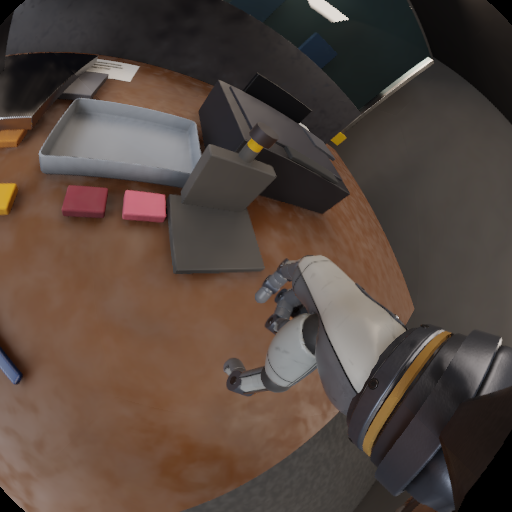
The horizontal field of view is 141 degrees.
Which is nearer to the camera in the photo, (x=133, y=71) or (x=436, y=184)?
(x=133, y=71)

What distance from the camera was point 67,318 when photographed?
119 millimetres

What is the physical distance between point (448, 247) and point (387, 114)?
1658mm

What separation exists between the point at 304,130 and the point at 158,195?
39.1 cm

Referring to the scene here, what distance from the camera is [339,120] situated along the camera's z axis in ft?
2.546

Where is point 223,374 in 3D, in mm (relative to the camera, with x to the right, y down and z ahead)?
(-33, 120, 186)

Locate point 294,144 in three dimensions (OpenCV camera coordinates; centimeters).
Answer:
(6.7, -19.5, 32.3)

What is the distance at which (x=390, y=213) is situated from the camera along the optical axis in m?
1.846

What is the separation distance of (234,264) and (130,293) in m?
0.122

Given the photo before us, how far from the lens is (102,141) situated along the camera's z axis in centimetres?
20.2

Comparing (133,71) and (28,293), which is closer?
(28,293)

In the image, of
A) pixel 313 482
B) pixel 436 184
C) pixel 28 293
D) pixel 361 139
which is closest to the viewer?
pixel 28 293

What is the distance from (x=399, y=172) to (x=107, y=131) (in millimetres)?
2421

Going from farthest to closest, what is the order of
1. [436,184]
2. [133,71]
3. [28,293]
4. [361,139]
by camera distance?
[361,139] > [436,184] > [133,71] > [28,293]

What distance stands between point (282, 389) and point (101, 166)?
0.886 feet

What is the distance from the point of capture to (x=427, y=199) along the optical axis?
1515mm

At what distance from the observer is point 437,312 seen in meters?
1.416

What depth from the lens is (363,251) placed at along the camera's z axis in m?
0.583

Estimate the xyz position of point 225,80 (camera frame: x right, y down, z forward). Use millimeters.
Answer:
(-102, -589, 517)

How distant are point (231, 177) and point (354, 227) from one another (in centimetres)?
53.8

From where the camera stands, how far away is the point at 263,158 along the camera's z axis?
10.71 inches

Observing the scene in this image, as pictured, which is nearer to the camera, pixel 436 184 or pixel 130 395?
pixel 130 395

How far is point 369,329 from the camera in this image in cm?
6.7
